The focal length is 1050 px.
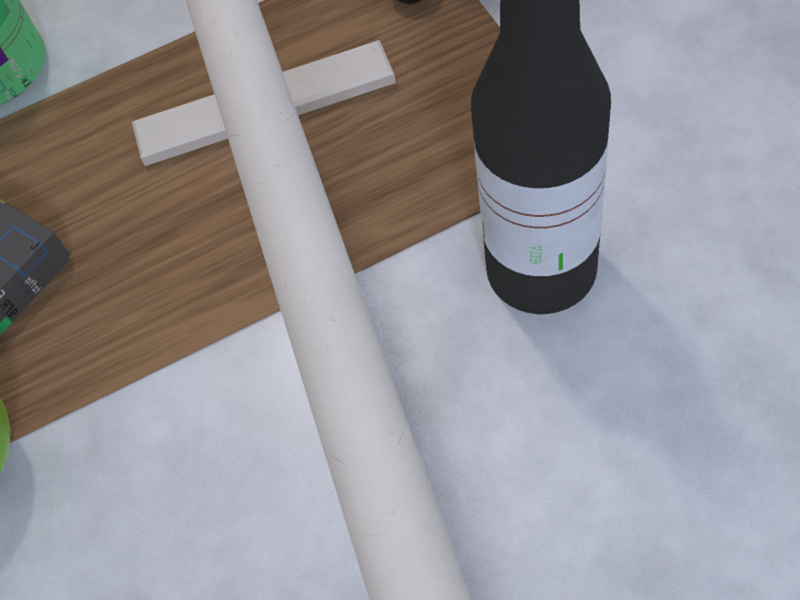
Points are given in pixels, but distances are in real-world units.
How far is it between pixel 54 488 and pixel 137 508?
0.156 ft

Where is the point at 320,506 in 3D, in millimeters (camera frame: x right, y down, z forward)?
(-39, 102, 520)

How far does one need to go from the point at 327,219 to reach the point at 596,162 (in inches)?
7.86

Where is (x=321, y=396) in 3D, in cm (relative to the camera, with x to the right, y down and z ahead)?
(-2.0, 2.4, 26.6)

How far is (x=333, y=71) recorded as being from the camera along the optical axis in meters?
0.64

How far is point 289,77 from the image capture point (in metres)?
0.64

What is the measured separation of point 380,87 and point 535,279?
0.18 metres

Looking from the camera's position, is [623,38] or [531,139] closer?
[531,139]

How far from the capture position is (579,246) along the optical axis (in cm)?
50.9

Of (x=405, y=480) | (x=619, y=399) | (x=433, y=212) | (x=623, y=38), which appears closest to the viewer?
(x=405, y=480)

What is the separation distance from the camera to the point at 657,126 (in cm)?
60.9

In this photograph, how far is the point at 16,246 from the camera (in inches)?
22.98

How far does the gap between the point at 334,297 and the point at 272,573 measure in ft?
0.88

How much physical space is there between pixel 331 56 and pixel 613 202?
0.20 metres

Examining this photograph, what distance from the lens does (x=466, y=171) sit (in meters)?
0.61

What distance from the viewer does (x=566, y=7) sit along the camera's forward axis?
390mm

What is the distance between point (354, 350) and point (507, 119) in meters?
0.19

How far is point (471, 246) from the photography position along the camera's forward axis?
584 millimetres

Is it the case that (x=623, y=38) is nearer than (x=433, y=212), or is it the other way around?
(x=433, y=212)

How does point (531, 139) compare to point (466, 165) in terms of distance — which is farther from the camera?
point (466, 165)

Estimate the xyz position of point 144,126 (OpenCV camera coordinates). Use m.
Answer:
(-0.155, -0.105, 0.637)

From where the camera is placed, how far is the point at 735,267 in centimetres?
55.8

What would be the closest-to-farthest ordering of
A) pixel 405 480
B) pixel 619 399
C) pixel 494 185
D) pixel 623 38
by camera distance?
1. pixel 405 480
2. pixel 494 185
3. pixel 619 399
4. pixel 623 38
